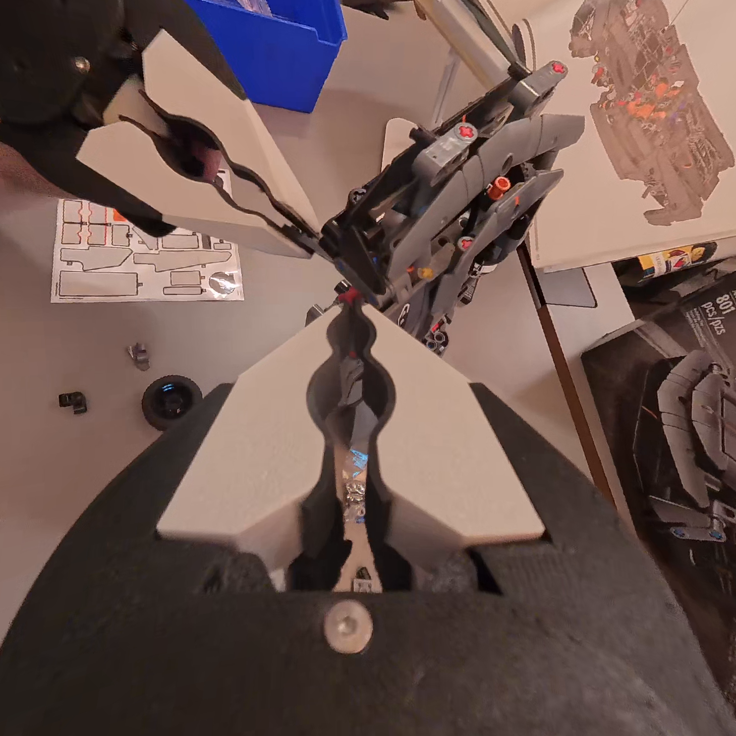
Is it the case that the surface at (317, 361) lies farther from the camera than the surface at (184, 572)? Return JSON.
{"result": true}
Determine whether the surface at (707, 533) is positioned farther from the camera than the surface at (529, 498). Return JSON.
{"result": true}
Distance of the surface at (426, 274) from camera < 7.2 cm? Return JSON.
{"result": false}
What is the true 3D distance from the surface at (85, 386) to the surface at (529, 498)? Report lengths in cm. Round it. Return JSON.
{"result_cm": 33}
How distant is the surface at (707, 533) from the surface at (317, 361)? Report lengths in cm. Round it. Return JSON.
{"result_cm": 45}
